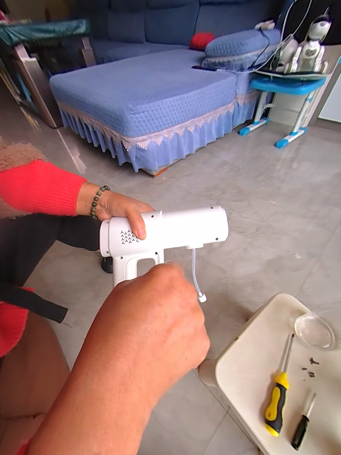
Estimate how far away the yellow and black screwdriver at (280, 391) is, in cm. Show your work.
Edge pixels: (291, 333), (274, 436)
True size across the view ≈ 18.6 cm
Apparent size = √((291 − 274)² + (436 − 333)²) = 104 px
Focal length ≈ 180 px
Distance from the camera = focal length × true size / apparent size = 180 × 18.6 / 104 = 32.2 cm
